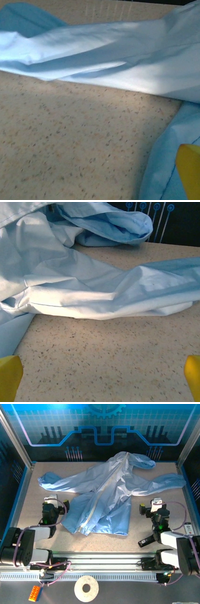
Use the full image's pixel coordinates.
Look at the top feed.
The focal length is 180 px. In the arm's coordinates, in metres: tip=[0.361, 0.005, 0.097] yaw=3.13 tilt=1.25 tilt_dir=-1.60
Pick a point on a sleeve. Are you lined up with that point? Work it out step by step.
Sleeve: at (119, 63)
Spot straight below the gripper: (76, 198)
Gap right in the image ≈ 0.045 m
Gap up in the image ≈ 0.140 m
Image right, in the arm's axes = (cos(yaw), sin(yaw)) = (cos(3.13), sin(3.13)) = (-1.000, 0.012)
Image up, in the arm's axes = (-sin(yaw), cos(yaw)) = (-0.012, -1.000)
Move = gap right × image right + gap up × image up = 0.045 × (-1.000, 0.012) + 0.140 × (-0.012, -1.000) = (-0.047, -0.139) m
Target = tip + move = (0.361, 0.005) + (-0.047, -0.139) = (0.314, -0.134) m
Length of the move = √((-0.047)² + (-0.139)²) = 0.147 m
Lined up (within 0.02 m)? 0.147 ≥ 0.02, so no
